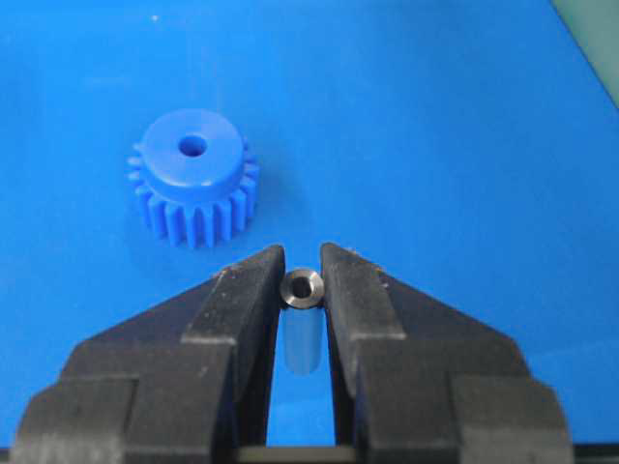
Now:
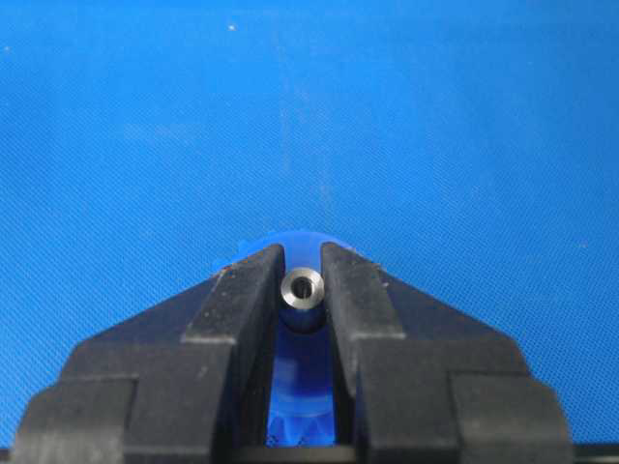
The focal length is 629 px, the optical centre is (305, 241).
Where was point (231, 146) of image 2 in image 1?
[158, 92]
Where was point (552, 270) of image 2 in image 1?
[361, 149]
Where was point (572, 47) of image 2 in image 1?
[382, 25]
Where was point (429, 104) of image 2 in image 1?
[286, 62]
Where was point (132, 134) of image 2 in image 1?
[95, 89]
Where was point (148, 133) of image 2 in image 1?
[104, 87]
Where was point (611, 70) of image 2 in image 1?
[407, 36]
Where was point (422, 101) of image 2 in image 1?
[281, 61]
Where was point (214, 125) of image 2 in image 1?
[146, 81]
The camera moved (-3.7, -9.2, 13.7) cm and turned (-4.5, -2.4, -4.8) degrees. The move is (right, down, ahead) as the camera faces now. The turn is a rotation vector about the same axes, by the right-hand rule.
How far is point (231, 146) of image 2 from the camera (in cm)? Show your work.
Match in image 1: (158, 92)
Lens distortion: small
With the camera's turn undone = (158, 92) rotated by (4.5, 2.4, 4.8) degrees = (198, 29)
Shift in y = 29 - 146 = -117 px
Pixels from centre = 29 - 241 = -212 px
Depth = (focal length * move down - pixels from centre * move ahead) / shift = (629 * (-9.2) - (-212) * 13.7) / (-117) = (-5786.8 - (-2904.4)) / (-117) = -2882.4 / (-117) = 24.6 cm
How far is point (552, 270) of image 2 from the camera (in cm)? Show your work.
Match in image 1: (361, 149)
Lens distortion: small
With the camera's turn undone = (361, 149) rotated by (4.5, 2.4, 4.8) degrees = (398, 104)
Shift in y = 104 - 270 = -166 px
Pixels from centre = 104 - 241 = -137 px
Depth = (focal length * move down - pixels from centre * move ahead) / shift = (629 * (-9.2) - (-137) * 13.7) / (-166) = (-5786.8 - (-1876.9)) / (-166) = -3909.9 / (-166) = 23.6 cm
